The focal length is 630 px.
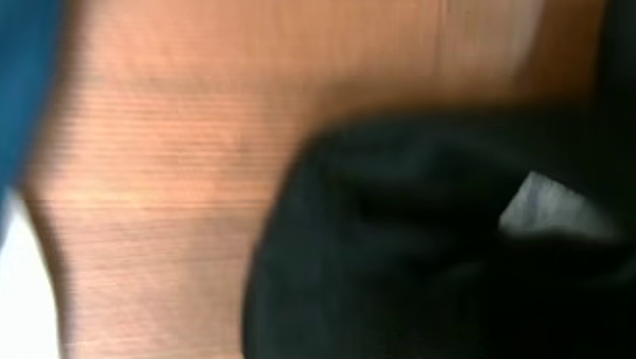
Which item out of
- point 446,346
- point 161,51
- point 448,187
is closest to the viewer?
point 161,51

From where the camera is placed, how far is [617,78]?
0.260m

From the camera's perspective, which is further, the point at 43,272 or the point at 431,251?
the point at 431,251

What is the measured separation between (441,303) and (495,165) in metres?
0.067

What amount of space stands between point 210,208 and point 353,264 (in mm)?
64

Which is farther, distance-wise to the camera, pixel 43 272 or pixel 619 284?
pixel 619 284

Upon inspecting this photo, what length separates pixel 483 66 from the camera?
254 millimetres

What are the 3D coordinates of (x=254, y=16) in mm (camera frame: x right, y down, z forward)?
(-23, -61, 237)

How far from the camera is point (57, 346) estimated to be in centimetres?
25.9

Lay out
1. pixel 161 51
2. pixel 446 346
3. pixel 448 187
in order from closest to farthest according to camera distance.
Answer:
pixel 161 51 → pixel 448 187 → pixel 446 346

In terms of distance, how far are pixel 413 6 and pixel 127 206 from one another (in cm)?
13.6

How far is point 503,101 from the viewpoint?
10.21 inches

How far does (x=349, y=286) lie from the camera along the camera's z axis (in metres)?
0.268

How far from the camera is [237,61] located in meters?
0.241

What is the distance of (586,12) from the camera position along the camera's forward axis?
0.828 ft

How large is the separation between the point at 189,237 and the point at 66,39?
8.7 cm

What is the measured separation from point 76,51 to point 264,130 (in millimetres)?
73

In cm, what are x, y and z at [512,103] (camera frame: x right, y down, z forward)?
(8.2, -3.2, 26.0)

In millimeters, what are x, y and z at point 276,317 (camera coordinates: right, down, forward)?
(-17, 58, 269)

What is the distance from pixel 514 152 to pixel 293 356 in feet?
0.420

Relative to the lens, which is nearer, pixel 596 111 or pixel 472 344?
pixel 596 111

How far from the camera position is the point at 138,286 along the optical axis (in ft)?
0.859

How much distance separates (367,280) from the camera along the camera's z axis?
0.268 m
